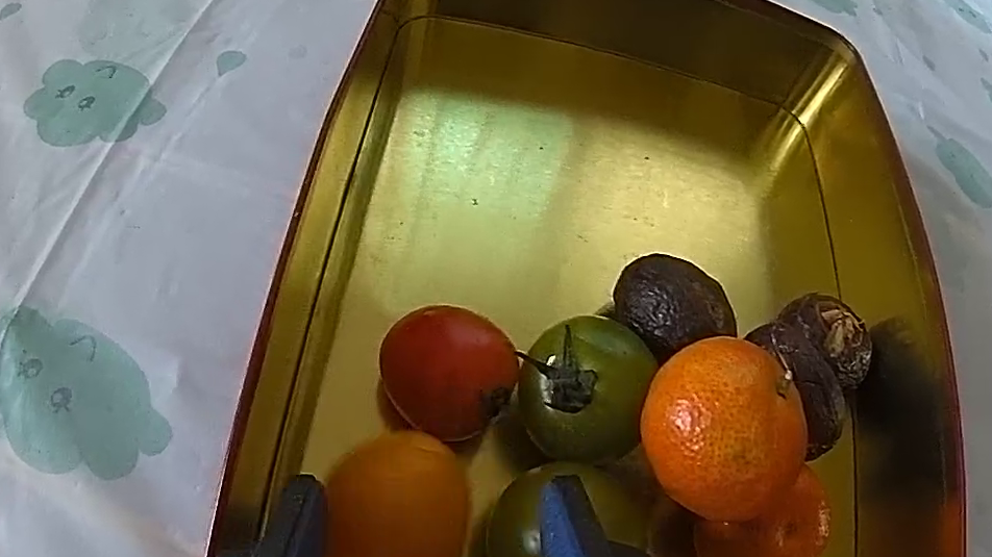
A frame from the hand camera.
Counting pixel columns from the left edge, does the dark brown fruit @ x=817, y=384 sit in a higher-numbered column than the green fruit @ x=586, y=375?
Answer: yes
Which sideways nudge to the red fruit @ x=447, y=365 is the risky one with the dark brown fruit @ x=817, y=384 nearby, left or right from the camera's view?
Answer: right
